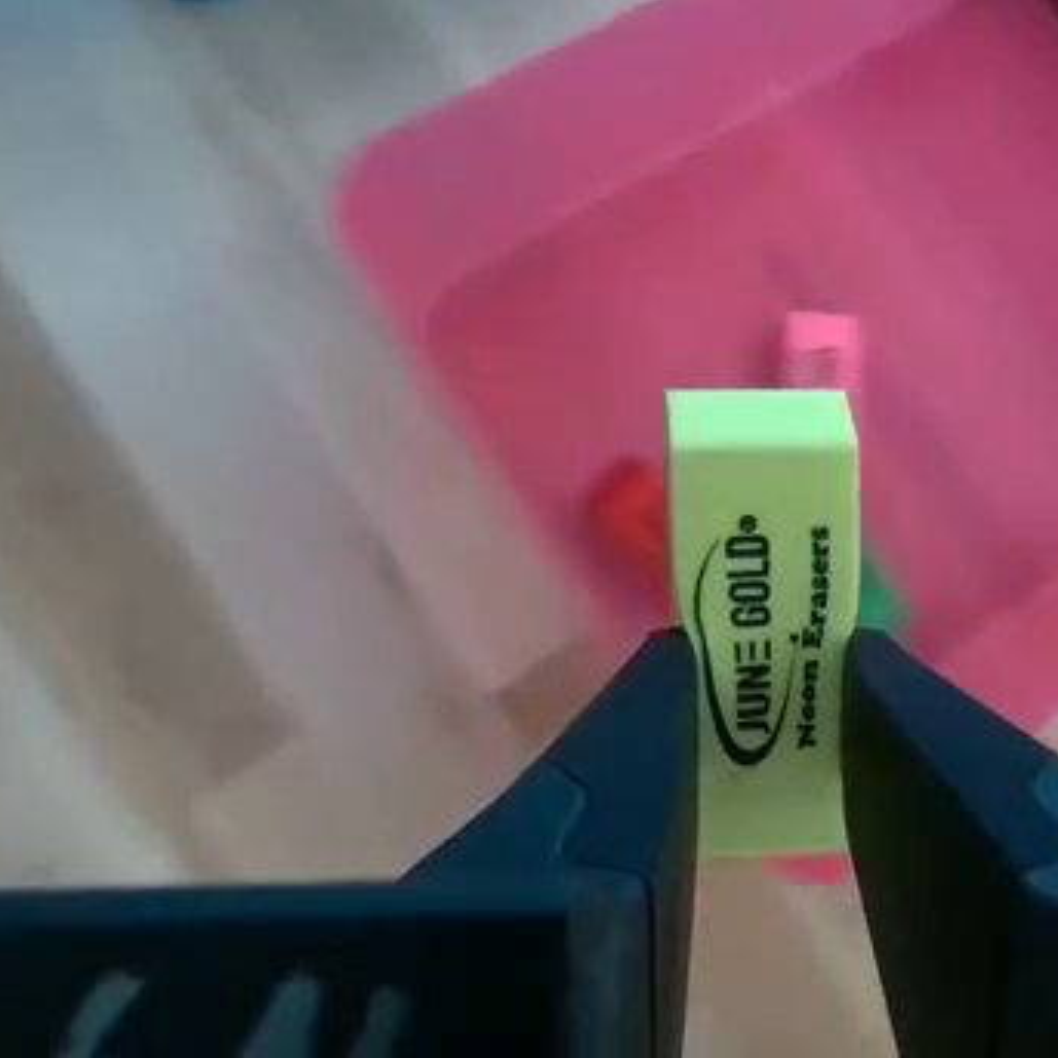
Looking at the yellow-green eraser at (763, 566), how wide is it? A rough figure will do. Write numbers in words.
Two centimetres

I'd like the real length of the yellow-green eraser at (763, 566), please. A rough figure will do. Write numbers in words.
Five centimetres

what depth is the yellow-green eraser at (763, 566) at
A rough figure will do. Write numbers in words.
Ten centimetres

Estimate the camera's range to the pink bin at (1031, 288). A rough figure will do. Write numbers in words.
Thirty-one centimetres

